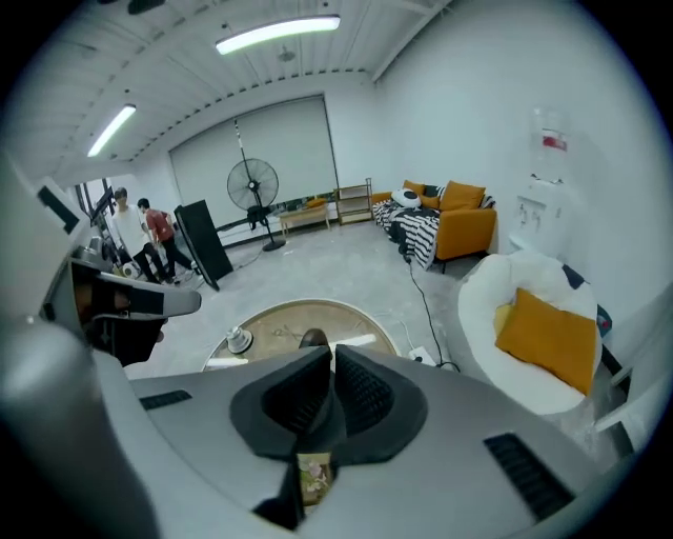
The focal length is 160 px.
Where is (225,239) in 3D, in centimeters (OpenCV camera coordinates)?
(-238.5, -54.5, 312.3)

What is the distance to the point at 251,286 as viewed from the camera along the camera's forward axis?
5.461 ft

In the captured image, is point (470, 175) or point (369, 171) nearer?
point (470, 175)

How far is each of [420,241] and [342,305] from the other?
3.923ft

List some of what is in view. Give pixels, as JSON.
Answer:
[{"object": "teapot", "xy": [312, 338]}, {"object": "small printed tea bag packet", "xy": [312, 475]}]

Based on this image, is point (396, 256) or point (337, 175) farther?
point (337, 175)

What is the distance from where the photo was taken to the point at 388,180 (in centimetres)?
288.9

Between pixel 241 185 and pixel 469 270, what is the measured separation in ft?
10.124

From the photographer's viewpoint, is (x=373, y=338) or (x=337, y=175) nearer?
(x=373, y=338)

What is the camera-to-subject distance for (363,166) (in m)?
2.793

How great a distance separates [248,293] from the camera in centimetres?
157.2

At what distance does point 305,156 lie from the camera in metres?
2.760

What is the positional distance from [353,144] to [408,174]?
120.5 centimetres

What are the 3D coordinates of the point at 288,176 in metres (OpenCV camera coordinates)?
(-0.891, -1.775, 2.915)

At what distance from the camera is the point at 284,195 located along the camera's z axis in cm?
309.9

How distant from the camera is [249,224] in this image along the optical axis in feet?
10.128

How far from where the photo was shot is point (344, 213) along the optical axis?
3.110m

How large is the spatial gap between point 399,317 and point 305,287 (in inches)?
33.90
